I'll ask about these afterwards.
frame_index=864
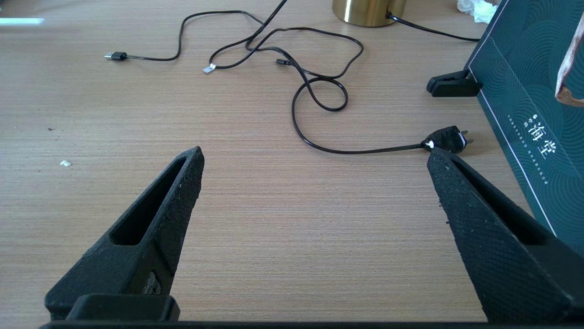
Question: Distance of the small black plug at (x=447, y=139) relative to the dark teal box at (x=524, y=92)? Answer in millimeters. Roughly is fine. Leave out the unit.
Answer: 91

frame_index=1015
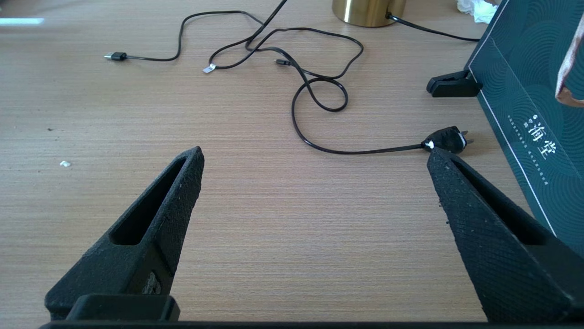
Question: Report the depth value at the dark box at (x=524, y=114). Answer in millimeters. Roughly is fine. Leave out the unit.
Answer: 312

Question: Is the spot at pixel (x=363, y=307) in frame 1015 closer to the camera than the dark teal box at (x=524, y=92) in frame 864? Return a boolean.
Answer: True

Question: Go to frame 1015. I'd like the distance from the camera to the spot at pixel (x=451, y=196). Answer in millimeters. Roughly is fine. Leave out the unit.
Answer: 104

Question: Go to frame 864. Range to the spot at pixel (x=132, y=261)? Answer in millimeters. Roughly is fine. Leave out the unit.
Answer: 68

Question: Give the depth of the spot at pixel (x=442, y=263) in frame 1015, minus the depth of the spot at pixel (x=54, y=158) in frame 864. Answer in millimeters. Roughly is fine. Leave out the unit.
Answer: -61

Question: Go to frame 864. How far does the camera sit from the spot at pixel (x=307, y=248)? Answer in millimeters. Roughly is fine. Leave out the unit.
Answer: 284

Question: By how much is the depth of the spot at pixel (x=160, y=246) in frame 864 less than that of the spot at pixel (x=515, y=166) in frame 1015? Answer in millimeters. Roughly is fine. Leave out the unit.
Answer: 246

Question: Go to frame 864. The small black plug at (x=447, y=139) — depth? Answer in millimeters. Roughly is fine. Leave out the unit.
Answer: 330

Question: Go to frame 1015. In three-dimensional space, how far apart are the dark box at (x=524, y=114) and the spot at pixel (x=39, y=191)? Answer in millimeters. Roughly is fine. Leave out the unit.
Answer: 527

